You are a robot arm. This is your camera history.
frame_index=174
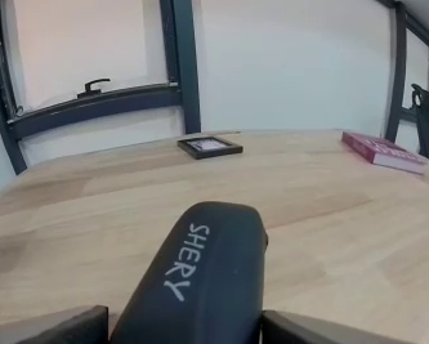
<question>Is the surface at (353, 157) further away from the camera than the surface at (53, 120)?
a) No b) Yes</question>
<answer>a</answer>
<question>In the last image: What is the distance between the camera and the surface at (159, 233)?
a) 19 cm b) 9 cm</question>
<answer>a</answer>
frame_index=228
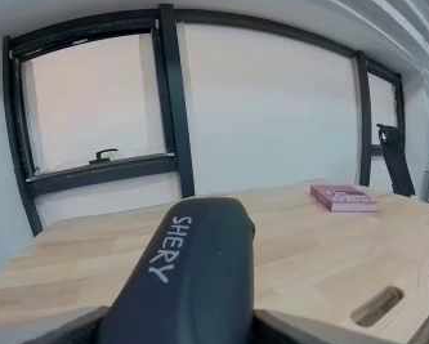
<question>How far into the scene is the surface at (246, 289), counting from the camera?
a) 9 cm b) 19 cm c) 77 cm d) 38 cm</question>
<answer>a</answer>
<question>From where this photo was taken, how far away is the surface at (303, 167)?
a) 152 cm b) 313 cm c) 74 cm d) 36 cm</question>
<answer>a</answer>
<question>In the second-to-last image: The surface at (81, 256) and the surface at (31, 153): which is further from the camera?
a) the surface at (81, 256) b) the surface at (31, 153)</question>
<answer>b</answer>
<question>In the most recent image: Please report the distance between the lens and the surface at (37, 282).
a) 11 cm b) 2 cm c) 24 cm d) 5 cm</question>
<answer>c</answer>
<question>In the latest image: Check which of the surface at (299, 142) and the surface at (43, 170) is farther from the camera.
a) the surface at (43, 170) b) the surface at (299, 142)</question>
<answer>b</answer>
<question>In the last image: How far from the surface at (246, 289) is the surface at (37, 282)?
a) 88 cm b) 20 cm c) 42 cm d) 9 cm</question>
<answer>c</answer>
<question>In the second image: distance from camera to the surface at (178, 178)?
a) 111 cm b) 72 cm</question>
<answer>a</answer>
